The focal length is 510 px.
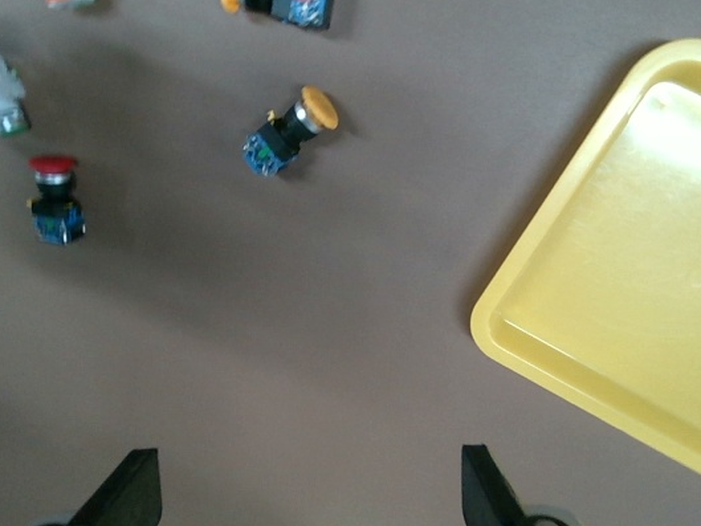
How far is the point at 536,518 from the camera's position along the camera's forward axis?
0.353ft

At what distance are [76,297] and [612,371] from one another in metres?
0.52

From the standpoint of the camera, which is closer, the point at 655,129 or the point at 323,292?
the point at 655,129

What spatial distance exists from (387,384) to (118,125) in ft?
1.12

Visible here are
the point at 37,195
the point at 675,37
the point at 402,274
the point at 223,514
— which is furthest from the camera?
the point at 223,514

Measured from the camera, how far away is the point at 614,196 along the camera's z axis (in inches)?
15.26

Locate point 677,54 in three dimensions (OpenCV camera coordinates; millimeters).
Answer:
(209, -133, 328)

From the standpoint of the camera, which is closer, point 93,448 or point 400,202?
point 400,202

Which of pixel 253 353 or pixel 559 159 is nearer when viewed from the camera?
pixel 559 159

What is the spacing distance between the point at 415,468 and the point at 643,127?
360 mm

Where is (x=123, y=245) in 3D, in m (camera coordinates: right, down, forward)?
(-0.221, -0.017, 0.497)

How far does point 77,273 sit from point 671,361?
1.821 feet

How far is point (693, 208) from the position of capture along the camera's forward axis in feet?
1.24

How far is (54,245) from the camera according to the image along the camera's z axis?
20.27 inches

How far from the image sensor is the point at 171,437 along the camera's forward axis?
22.07 inches

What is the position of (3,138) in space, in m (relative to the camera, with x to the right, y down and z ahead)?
(-0.336, -0.121, 0.489)

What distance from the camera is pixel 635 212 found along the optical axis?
0.39 meters

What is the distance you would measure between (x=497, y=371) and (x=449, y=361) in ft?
0.14

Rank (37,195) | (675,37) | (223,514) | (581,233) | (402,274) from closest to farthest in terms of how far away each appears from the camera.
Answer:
(675,37)
(581,233)
(402,274)
(37,195)
(223,514)

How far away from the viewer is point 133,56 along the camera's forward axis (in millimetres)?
436

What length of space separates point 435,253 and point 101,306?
0.35 metres

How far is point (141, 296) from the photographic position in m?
0.51

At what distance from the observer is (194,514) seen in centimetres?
59.1
